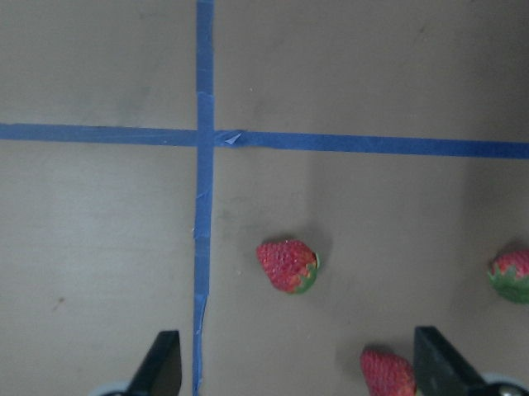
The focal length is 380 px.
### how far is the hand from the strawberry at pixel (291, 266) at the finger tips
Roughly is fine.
6 centimetres

